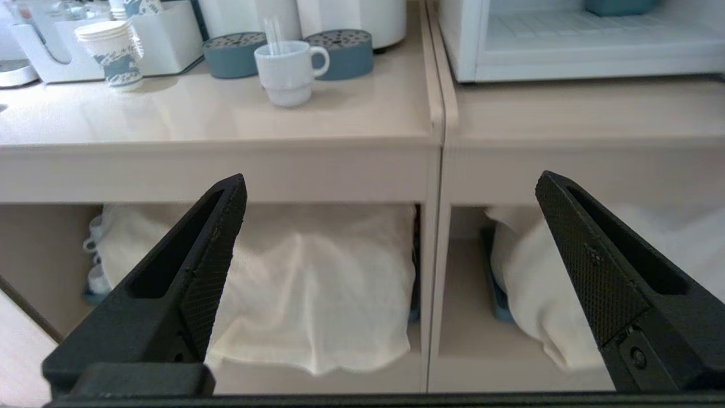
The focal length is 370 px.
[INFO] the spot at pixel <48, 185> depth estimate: 554 mm.
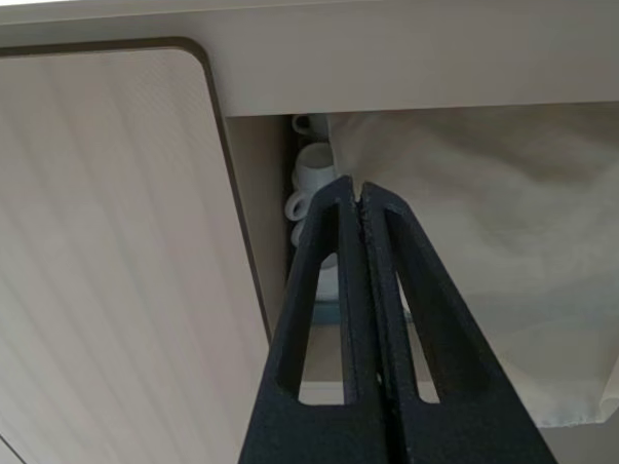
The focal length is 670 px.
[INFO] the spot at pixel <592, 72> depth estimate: 471 mm.
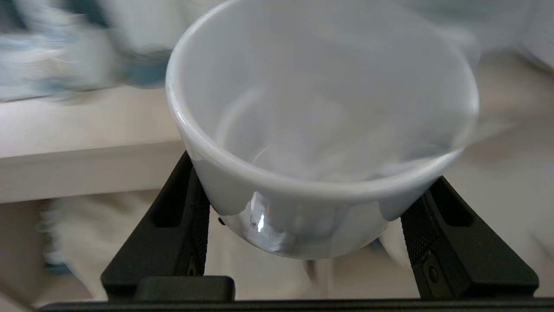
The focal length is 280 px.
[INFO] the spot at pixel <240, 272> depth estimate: 730 mm.
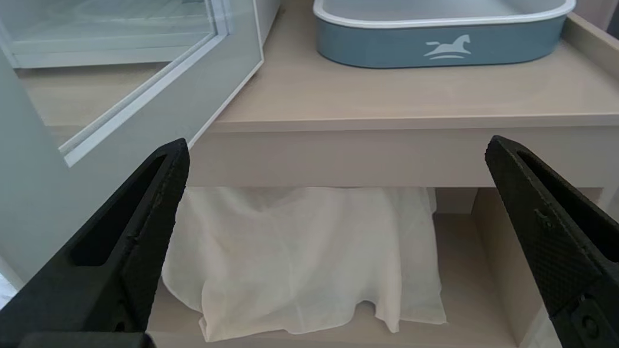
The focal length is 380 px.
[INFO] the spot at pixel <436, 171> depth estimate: 454 mm.
